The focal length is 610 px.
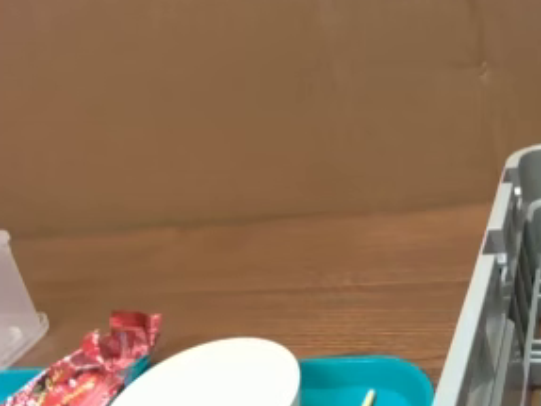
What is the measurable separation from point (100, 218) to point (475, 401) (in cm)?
72.2

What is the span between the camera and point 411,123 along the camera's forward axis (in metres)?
0.617

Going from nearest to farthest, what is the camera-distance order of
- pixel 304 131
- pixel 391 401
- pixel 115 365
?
pixel 391 401
pixel 115 365
pixel 304 131

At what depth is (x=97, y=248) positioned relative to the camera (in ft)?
2.744

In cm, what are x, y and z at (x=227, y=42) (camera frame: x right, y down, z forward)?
(-4.3, -16.9, 67.7)

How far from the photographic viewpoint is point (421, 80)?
0.593 meters

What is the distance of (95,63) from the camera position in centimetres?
77.5

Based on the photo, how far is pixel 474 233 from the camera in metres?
0.559

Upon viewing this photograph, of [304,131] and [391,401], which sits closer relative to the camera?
[391,401]

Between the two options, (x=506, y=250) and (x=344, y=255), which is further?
(x=344, y=255)

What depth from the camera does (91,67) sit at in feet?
2.558

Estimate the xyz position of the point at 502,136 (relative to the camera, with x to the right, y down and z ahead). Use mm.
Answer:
(227, -65, 578)

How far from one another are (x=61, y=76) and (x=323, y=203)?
0.365 metres

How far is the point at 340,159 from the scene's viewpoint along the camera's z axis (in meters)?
0.671

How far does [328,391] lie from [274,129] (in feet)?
1.185

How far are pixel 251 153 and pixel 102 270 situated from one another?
222 millimetres

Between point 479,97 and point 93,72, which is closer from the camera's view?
point 479,97

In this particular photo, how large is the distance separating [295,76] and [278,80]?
0.84 inches

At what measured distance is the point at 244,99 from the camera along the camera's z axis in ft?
2.285

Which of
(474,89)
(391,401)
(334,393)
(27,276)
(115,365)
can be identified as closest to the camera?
(391,401)

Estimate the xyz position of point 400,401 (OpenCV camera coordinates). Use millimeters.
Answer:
(82, 124, 369)

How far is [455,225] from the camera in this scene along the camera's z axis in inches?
23.00

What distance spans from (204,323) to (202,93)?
0.287m
